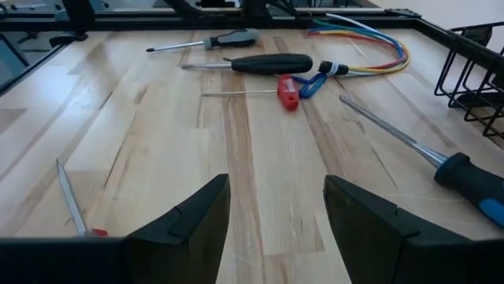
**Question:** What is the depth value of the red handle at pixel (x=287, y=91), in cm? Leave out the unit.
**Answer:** 32

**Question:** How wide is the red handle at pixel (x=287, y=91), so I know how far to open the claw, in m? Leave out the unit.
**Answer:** 0.03

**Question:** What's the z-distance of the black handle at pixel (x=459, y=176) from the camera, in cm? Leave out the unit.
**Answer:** 21

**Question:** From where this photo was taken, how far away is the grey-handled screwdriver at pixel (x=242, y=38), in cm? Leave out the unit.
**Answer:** 46

